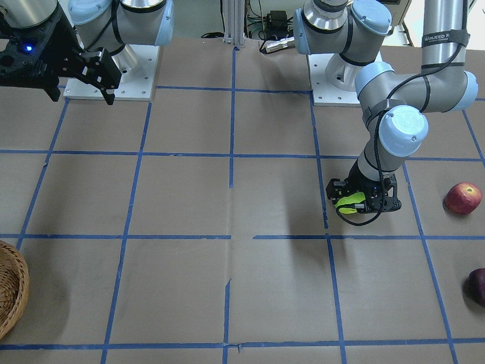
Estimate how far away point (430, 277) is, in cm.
82.9
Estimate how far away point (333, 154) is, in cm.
99.0
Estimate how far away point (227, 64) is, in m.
1.14
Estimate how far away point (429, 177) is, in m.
0.96
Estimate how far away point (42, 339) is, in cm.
72.0
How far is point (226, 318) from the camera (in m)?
0.76
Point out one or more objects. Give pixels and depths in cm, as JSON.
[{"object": "red apple", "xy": [461, 198], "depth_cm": 87.0}]
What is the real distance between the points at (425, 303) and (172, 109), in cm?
83.6
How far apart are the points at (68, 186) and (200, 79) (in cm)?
49.9
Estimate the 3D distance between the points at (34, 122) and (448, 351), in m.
1.19
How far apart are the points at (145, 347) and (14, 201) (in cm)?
49.5
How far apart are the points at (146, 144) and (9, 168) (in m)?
0.35
